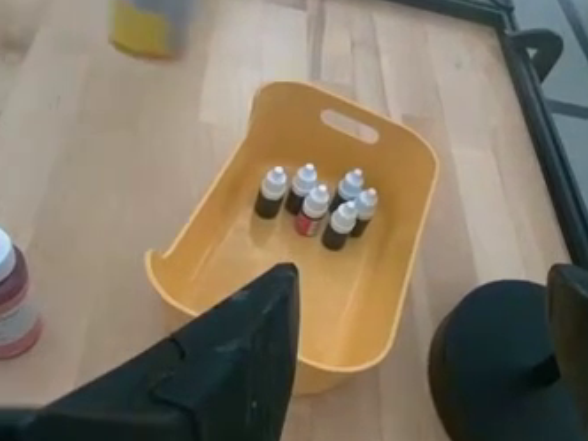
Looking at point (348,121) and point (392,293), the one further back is point (348,121).
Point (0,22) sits 50 centimetres from the camera.
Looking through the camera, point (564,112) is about 211 centimetres away.
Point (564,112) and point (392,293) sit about 204 centimetres from each other.
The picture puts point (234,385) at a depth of 7 centimetres.
